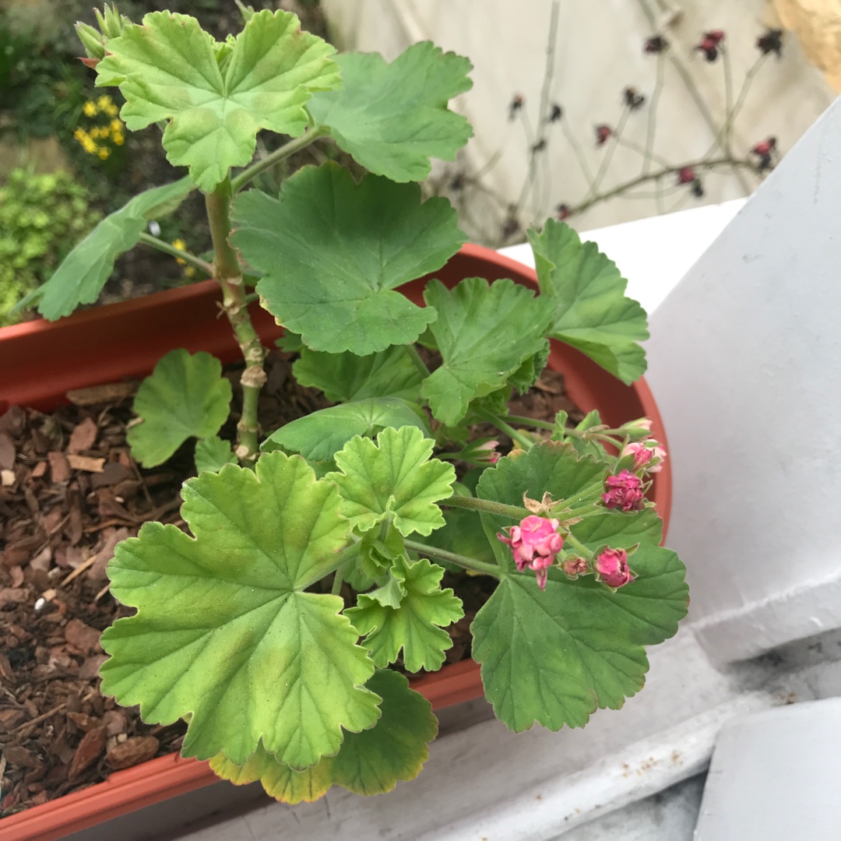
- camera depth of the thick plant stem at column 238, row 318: 45.7 centimetres
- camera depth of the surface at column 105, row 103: 69.2 centimetres
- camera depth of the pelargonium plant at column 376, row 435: 40.6 centimetres
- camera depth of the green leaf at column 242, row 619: 36.1 centimetres
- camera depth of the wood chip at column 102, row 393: 51.2 centimetres
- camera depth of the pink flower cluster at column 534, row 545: 33.1 centimetres
